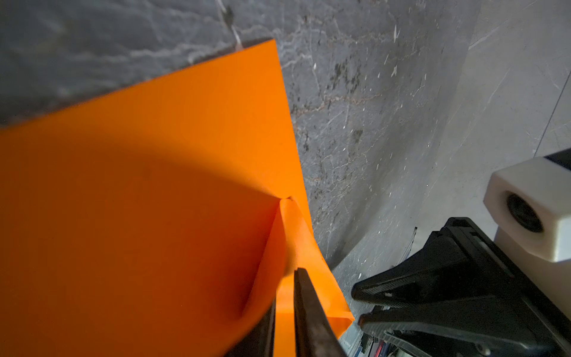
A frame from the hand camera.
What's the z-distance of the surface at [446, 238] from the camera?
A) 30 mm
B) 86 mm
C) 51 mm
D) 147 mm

D

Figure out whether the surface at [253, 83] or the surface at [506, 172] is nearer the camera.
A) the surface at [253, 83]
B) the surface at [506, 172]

A

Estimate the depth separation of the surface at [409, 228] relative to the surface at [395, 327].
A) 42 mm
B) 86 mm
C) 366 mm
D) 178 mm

C

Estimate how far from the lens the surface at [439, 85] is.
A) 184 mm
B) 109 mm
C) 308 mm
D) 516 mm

C

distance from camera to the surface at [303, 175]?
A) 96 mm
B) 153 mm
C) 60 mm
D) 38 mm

A

